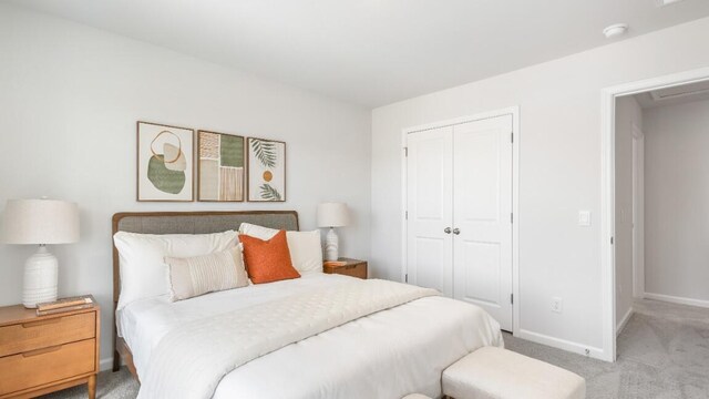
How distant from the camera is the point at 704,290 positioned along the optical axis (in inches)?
167

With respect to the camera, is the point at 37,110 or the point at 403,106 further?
the point at 403,106

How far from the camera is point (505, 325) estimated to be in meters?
3.44

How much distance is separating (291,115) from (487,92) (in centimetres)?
199

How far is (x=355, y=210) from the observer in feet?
14.6

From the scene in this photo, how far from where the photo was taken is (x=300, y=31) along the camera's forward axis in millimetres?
2621

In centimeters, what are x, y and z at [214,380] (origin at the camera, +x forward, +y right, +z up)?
(133, -51, -66)

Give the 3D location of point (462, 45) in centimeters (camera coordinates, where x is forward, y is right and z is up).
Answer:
(283, 85, 120)

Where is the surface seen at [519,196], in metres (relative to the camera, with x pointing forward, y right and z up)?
(3.34, 1.52, 0.03)

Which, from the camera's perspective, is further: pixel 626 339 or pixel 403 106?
pixel 403 106

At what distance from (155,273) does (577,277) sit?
3212 millimetres

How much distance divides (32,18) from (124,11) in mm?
596

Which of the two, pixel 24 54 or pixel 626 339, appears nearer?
pixel 24 54

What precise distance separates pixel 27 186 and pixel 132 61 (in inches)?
44.5

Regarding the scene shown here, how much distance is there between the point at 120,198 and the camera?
268 cm

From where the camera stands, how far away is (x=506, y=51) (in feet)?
9.59

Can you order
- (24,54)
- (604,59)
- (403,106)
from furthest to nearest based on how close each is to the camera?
(403,106) → (604,59) → (24,54)

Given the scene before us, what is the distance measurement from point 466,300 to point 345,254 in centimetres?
147

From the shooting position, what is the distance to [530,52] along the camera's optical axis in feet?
9.67

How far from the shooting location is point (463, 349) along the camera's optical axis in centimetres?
198

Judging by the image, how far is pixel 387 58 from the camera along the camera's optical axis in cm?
309

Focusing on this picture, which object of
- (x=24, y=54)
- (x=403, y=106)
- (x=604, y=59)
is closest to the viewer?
(x=24, y=54)

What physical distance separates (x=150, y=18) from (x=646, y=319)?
522 cm
